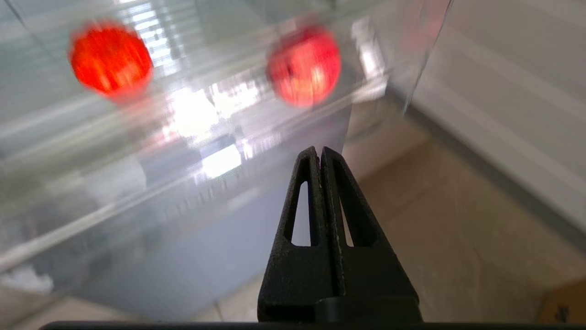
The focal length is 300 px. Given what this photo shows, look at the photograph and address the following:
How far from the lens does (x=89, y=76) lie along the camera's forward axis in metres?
0.310

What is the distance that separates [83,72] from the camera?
0.310 m

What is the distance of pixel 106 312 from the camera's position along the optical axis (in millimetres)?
635

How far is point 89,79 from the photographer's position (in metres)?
0.311

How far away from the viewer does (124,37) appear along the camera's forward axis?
322 millimetres
